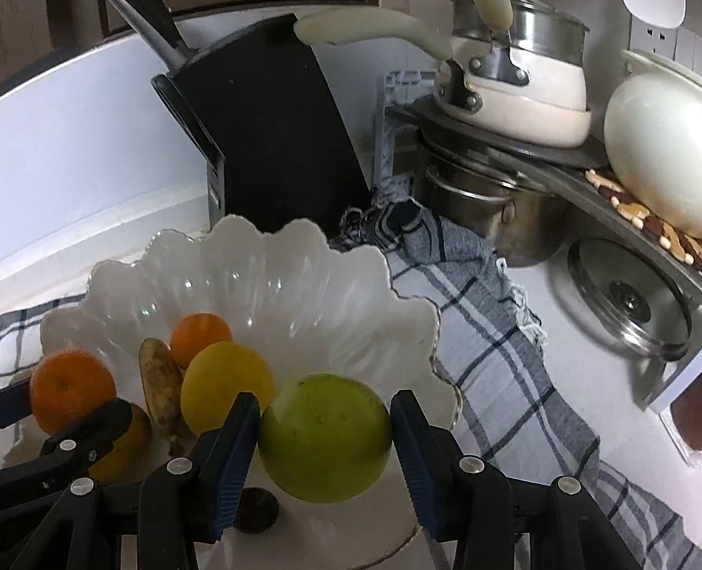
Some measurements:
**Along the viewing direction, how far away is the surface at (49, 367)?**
The surface at (49, 367) sits about 11.1 cm away.

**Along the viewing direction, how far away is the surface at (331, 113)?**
The surface at (331, 113) sits about 27.5 cm away.

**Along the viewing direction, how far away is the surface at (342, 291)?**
The surface at (342, 291) sits about 24.6 cm away.

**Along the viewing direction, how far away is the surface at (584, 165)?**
The surface at (584, 165) sits about 24.3 cm away.

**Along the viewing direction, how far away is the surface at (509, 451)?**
The surface at (509, 451) sits about 19.1 cm away.

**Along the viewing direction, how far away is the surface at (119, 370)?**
The surface at (119, 370) sits about 22.1 cm away.

